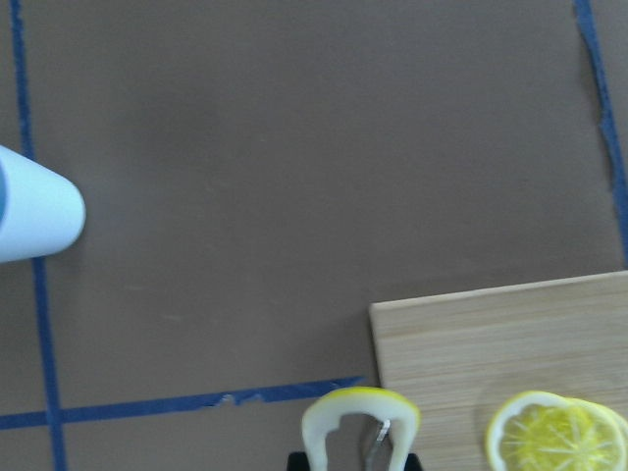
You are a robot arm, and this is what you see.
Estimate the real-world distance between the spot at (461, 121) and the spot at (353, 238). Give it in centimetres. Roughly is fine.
They're about 10 cm apart.
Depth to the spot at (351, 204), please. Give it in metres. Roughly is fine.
Looks like 0.30 m.
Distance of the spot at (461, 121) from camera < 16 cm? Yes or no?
no
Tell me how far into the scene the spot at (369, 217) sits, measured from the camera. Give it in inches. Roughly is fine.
12 in or so.
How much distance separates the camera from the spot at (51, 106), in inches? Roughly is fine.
About 13 in.
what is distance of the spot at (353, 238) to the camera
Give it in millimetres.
I'd estimate 301 mm.
